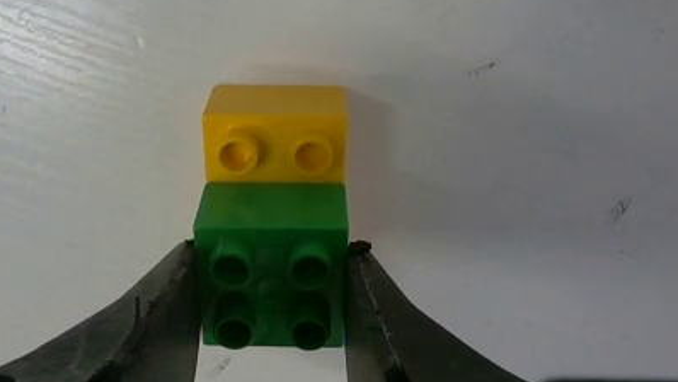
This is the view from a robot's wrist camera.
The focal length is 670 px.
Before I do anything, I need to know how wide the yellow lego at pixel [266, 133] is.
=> 31 mm
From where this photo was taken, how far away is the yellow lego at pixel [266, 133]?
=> 144 mm
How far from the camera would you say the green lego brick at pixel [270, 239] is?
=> 135 mm
